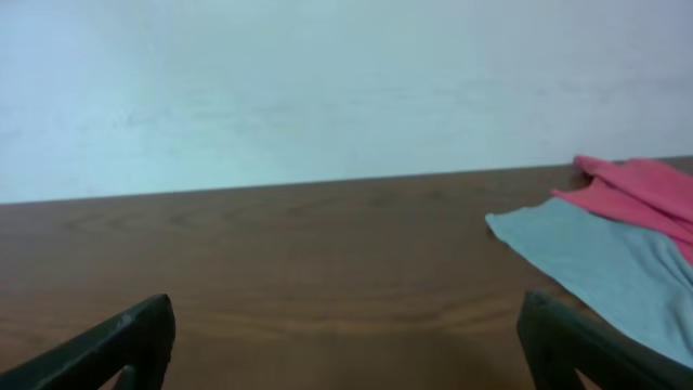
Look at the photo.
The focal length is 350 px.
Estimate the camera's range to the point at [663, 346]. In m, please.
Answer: I'd say 0.286 m.
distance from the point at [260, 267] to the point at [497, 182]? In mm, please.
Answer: Just about 393 mm.
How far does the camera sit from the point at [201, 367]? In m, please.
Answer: I'd say 0.314 m.
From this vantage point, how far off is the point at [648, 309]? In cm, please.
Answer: Roughly 31.8 cm.
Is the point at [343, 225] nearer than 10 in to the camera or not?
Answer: No.
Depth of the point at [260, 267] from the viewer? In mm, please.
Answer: Looks like 436 mm.
